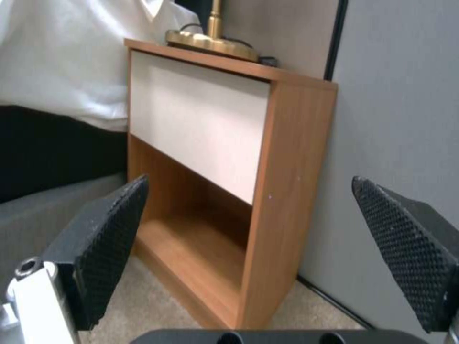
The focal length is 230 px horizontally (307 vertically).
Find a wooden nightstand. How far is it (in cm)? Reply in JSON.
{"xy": [230, 167], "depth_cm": 35.4}
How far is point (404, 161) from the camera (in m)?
0.479
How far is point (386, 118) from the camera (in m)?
0.486
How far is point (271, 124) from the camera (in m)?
0.302
